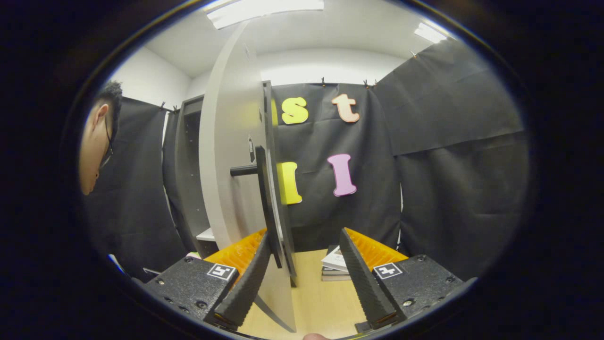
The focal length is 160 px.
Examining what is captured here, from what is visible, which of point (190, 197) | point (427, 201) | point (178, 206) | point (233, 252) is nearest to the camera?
point (233, 252)

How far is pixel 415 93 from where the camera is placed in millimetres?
510

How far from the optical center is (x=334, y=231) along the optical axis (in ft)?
2.560

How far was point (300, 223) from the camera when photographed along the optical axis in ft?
2.623

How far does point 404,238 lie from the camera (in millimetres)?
696

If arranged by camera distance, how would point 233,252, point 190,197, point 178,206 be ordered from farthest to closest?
point 178,206
point 190,197
point 233,252

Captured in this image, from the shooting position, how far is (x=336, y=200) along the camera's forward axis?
78.9 cm

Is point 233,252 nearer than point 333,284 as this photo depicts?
Yes

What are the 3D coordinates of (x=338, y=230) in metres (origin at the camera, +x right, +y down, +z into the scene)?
(0.197, 0.360, 0.778)

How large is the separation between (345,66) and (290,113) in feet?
2.252

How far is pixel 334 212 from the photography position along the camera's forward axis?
0.786 meters

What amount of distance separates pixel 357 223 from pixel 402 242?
384 millimetres

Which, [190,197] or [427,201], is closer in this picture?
[190,197]

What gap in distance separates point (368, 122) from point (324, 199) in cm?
57.0

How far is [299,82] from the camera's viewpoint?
894 millimetres

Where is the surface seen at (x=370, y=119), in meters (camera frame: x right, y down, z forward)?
(0.407, -0.374, 0.796)

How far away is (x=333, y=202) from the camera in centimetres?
79.0

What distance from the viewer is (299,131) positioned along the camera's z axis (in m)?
0.857

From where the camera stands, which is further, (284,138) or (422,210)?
(284,138)

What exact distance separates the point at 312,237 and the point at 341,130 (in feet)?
2.353

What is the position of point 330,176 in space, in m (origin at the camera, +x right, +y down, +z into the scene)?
(0.145, 0.019, 0.801)

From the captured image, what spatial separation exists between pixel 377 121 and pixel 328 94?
0.368 m

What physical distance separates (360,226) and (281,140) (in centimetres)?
72.8
